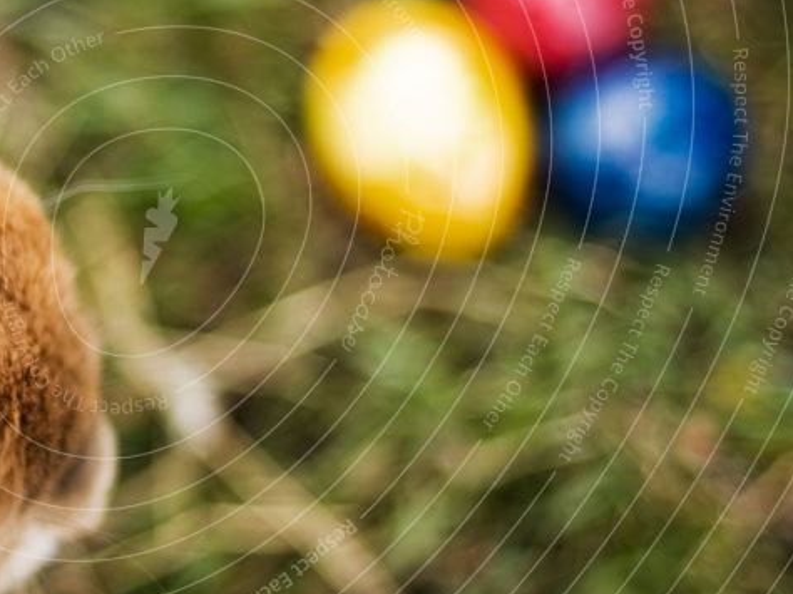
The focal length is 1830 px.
What depth would a depth sensor at the camera report for the yellow easter egg @ x=422, y=124?
(1) 31.6 in
(2) 21.8 in
(3) 15.1 in
Answer: (3)
What is the depth value of point x=551, y=189?
(1) 15.7 in
(2) 9.6 in
Answer: (1)
Depth to the blue easter egg @ x=641, y=146, please.
(1) 6.1 in
(2) 3.8 in
(3) 15.1 in
(4) 9.5 in
Answer: (3)
Give an estimate of the distance between the yellow easter egg @ x=422, y=124 and the blue easter egg @ x=641, y=146.
(1) 1.8 in
(2) 3.3 in
(3) 6.0 in
(4) 11.0 in
Answer: (1)
How far is point x=634, y=230 from where the picture was taken?
(1) 9.1 in
(2) 15.8 in
Answer: (2)
depth from camera for point x=527, y=558
(1) 5.8 in
(2) 3.5 in
(3) 9.6 in
(4) 16.1 in
Answer: (4)
